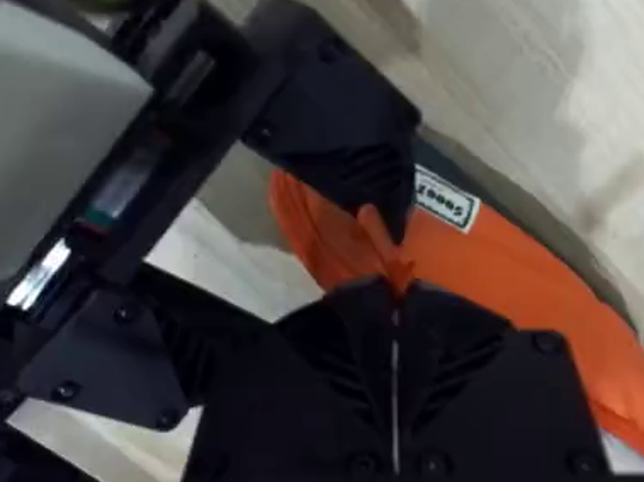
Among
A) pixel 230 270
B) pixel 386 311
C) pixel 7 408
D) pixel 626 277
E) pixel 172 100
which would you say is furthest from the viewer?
pixel 7 408

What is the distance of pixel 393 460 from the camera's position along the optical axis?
131 millimetres

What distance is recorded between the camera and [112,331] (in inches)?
7.11

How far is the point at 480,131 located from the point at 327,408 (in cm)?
19.2

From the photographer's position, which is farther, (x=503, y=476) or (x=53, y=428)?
(x=53, y=428)

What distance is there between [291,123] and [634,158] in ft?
0.630

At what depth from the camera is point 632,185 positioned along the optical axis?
293 mm

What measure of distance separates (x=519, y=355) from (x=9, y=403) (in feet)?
1.190

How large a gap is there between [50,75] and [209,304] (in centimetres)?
11.3

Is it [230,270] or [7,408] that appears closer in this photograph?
[230,270]

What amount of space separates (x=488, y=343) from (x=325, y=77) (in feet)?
0.277

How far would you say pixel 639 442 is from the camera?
222mm

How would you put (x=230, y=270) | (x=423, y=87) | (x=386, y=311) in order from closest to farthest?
(x=386, y=311) < (x=423, y=87) < (x=230, y=270)

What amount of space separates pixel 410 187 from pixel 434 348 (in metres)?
0.076

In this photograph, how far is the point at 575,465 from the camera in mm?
124

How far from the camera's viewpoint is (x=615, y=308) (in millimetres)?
325

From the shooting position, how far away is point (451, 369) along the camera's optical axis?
160 millimetres

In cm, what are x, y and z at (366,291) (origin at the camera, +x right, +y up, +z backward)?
(1.3, -1.5, -18.4)

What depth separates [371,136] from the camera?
0.193 m

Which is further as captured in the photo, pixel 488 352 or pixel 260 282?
pixel 260 282

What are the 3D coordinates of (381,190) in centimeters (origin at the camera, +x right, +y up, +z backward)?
(2.2, 1.8, -22.2)

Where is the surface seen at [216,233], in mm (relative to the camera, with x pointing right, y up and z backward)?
(-56, 4, -344)

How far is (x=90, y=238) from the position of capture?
0.537 feet
